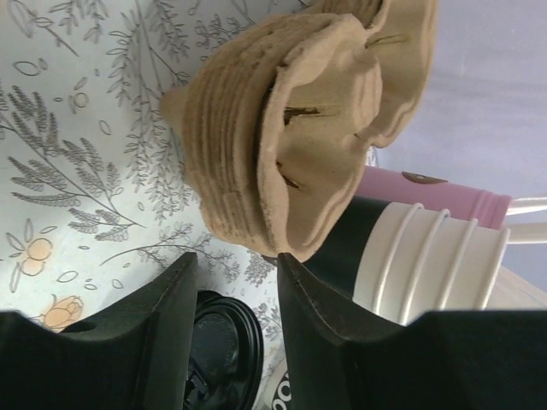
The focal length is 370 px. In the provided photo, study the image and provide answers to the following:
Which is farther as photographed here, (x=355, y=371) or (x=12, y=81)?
(x=12, y=81)

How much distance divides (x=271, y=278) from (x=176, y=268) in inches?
9.29

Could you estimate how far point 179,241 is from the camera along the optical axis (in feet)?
0.74

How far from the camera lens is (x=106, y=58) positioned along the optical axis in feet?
0.51

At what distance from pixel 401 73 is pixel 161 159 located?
0.19 metres

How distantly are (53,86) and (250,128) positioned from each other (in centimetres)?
8.2

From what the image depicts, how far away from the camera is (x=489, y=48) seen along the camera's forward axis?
0.33 m

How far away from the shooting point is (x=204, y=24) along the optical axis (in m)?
0.20

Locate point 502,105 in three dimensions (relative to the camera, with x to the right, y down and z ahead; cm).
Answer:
(22.1, -9.6, 37.3)

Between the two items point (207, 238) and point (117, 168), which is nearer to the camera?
point (117, 168)

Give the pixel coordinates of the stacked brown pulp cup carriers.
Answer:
[281, 128]

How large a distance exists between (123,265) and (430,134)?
0.39 metres

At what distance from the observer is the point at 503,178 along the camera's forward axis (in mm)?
457

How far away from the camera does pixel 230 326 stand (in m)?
0.24

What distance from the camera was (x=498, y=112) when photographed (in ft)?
1.25

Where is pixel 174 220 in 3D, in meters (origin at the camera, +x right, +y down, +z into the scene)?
(-0.060, 0.010, 0.218)

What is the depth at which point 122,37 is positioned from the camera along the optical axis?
6.28 inches

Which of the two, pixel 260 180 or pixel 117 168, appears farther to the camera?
pixel 117 168
